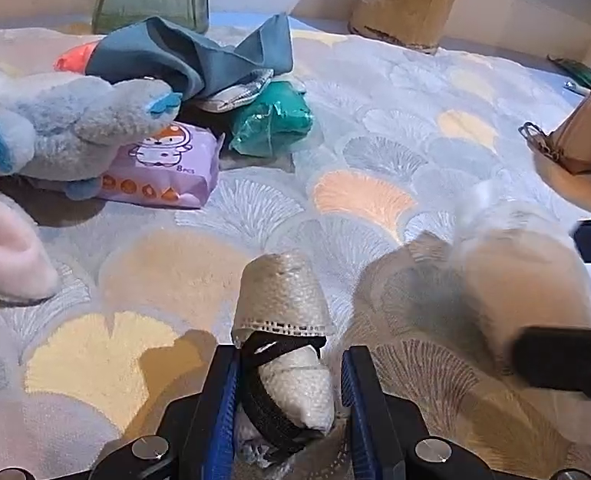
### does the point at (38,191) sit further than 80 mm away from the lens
yes

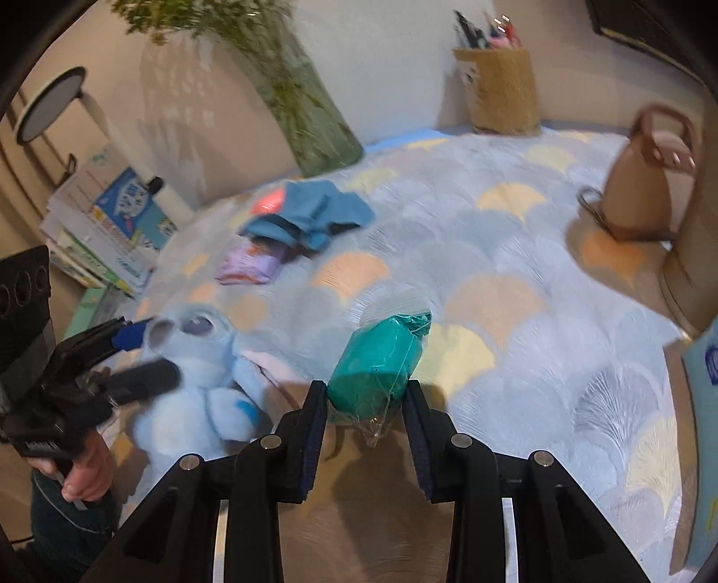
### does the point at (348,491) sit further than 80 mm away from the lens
yes

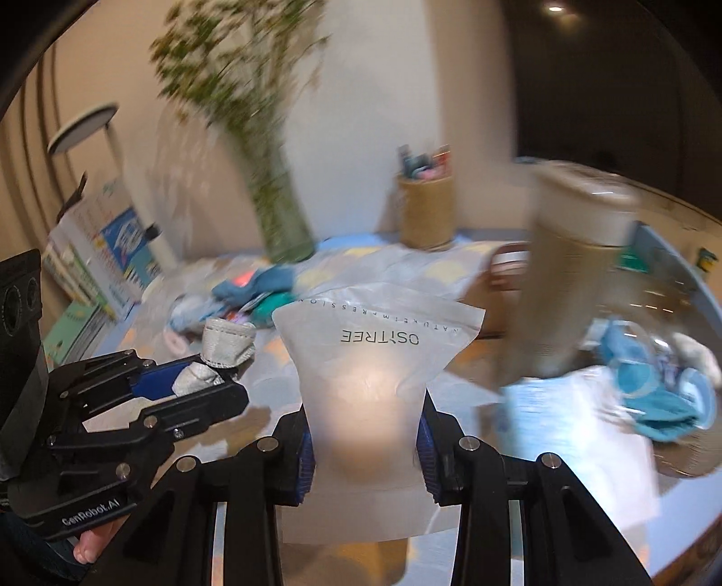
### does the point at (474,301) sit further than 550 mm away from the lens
no

